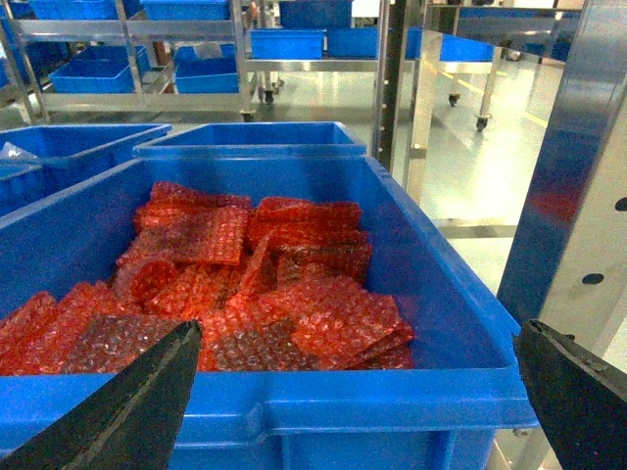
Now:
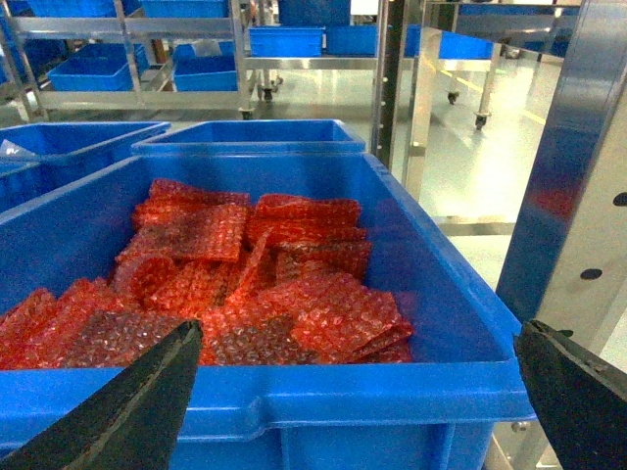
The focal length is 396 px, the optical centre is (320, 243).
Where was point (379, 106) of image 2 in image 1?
[380, 108]
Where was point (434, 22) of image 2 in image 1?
[435, 24]
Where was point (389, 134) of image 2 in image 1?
[390, 137]
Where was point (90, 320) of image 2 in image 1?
[91, 324]
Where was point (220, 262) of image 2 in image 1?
[221, 265]
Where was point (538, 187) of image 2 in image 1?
[540, 190]
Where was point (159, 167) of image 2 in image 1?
[160, 170]
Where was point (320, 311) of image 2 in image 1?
[321, 315]
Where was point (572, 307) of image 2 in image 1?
[574, 312]
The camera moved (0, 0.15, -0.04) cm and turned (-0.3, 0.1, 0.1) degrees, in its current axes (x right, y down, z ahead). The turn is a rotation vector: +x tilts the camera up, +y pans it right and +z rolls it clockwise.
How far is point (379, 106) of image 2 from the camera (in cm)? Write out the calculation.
Match in image 1: (380, 108)
Lens distortion: small
With the camera's turn undone = (380, 108) rotated by (0.3, -0.1, -0.1) degrees = (379, 106)
Parallax in x = 379 - 379 = 0 px, too small to triangulate
Estimated depth: about 81.0 cm
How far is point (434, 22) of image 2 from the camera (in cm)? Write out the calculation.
Match in image 1: (435, 24)
Lens distortion: small
With the camera's turn undone = (435, 24) rotated by (0.3, -0.1, -0.1) degrees = (434, 21)
Parallax in y = 21 - 22 = -1 px, too small to triangulate
Estimated depth: about 66.9 cm
